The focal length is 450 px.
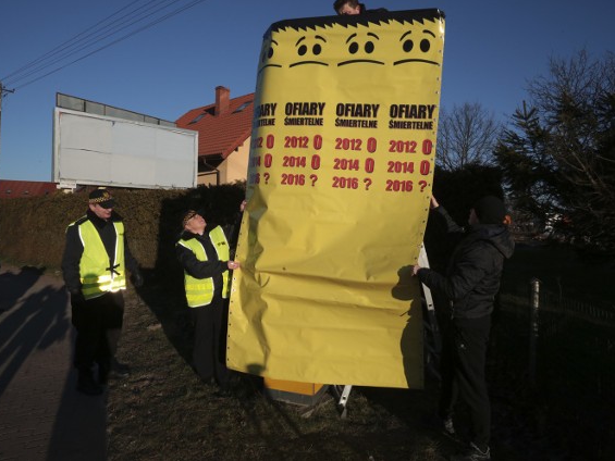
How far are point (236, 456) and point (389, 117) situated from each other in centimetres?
255

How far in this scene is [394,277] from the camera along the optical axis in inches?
115

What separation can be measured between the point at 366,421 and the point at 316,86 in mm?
2616

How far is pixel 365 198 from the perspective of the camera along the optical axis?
9.48ft

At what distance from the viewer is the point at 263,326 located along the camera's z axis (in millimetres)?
3143

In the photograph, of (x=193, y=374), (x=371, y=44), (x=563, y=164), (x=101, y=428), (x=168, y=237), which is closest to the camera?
(x=371, y=44)

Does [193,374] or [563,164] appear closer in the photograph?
[193,374]

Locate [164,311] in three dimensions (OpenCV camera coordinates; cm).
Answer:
(-247, 141, 788)

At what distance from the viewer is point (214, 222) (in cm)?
842

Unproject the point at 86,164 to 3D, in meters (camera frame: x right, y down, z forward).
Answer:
(-7.19, -2.15, 14.86)

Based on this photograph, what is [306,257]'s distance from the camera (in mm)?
2973

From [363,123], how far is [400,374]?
1.71 metres

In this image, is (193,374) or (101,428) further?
(193,374)

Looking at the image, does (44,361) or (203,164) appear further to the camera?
(203,164)

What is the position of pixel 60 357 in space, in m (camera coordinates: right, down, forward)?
(-3.05, 1.57, 5.66)

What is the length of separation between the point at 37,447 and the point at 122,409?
0.74 meters

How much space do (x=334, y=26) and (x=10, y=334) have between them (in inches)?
259

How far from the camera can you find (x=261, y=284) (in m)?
3.12

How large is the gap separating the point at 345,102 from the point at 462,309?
158 cm

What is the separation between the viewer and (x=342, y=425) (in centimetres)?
355

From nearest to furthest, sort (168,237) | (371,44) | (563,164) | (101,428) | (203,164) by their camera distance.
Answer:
1. (371,44)
2. (101,428)
3. (563,164)
4. (168,237)
5. (203,164)

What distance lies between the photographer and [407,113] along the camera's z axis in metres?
2.81

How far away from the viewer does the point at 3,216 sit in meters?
20.1
